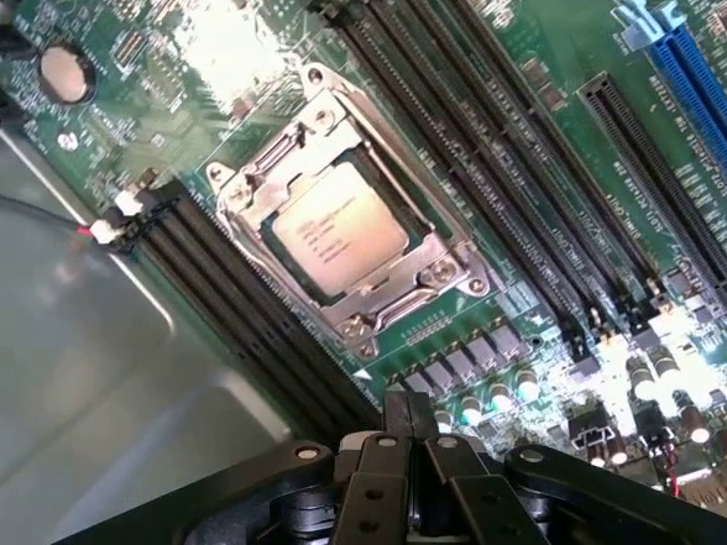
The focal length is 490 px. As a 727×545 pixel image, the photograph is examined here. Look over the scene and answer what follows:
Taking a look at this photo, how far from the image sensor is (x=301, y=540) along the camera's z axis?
0.102 meters

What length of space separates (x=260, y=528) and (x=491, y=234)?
11.9 cm

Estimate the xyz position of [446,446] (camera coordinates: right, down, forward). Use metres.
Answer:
(0.019, 0.040, 0.110)

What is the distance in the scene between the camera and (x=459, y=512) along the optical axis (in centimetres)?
8.2

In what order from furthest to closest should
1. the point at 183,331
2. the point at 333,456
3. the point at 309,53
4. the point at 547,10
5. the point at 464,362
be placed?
the point at 183,331 → the point at 464,362 → the point at 309,53 → the point at 547,10 → the point at 333,456

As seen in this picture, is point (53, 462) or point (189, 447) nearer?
point (53, 462)

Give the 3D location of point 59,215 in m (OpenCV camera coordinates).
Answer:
(-0.129, -0.024, 0.207)

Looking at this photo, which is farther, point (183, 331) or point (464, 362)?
point (183, 331)

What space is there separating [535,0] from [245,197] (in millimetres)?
119

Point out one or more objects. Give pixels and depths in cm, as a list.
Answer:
- cpu [338, 230]: 18.2 cm

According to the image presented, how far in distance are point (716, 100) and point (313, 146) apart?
122 millimetres

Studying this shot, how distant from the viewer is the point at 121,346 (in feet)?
0.652

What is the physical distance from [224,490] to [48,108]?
0.626 feet

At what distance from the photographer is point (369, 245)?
0.181 metres

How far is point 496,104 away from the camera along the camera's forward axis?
0.155 m

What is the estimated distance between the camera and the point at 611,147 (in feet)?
0.505

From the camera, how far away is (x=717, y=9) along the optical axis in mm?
133

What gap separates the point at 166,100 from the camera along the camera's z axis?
7.41 inches
